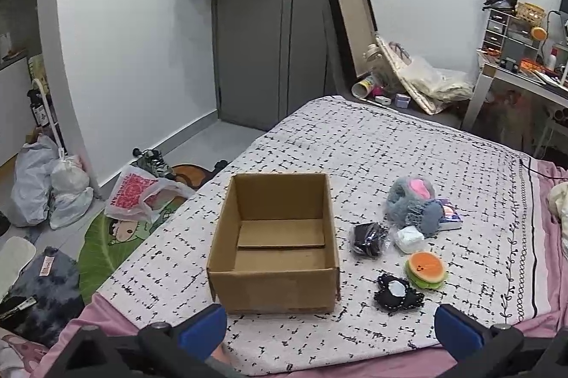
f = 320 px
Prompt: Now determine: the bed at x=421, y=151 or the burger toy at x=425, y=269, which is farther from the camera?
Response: The bed

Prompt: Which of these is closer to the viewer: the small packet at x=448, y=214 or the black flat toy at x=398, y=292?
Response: The black flat toy

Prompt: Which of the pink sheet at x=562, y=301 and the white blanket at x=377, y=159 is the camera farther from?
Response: The white blanket

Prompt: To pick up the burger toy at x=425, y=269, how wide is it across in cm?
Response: 6.0 cm

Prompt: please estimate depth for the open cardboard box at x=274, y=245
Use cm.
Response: 50.8 cm

